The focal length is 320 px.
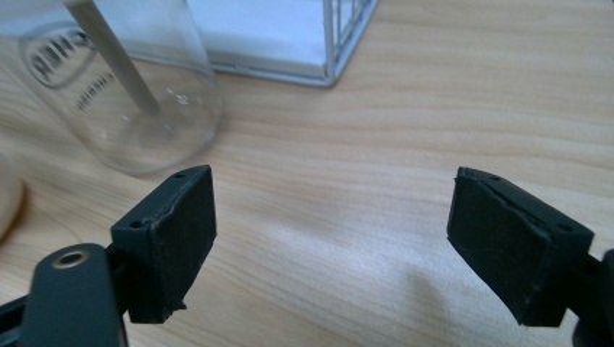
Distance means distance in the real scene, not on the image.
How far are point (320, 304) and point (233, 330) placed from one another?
3.2 centimetres

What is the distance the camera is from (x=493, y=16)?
0.21 m

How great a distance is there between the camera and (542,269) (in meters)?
0.06

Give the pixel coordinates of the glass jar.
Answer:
[123,87]

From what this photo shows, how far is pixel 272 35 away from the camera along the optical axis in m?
0.20

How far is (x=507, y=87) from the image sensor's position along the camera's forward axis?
0.17m

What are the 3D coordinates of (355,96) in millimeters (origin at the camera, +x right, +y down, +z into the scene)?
(28, -44, 178)

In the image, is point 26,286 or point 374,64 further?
point 374,64

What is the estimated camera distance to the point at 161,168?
0.522 feet

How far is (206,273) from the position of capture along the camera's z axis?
12.5 cm

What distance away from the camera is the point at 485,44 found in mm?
194

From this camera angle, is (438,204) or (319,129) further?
(319,129)

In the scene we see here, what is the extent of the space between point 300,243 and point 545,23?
0.21 metres

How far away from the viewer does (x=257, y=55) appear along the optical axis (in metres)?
0.18

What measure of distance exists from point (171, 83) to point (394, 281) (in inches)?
4.88

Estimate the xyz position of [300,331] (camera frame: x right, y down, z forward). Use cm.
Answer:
(-0.2, 5.5, 10.9)

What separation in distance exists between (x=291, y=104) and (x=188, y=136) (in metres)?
0.06

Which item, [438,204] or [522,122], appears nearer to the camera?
[438,204]
